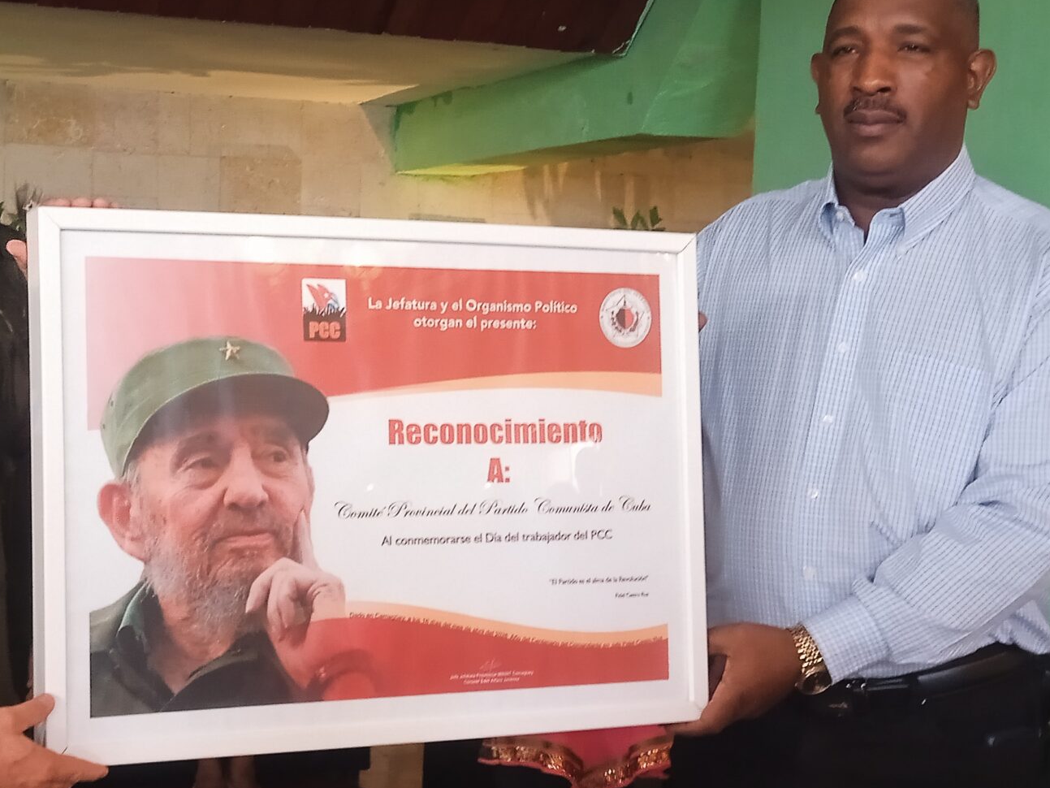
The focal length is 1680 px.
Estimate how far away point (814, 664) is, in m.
1.701
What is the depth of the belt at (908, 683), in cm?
187.0
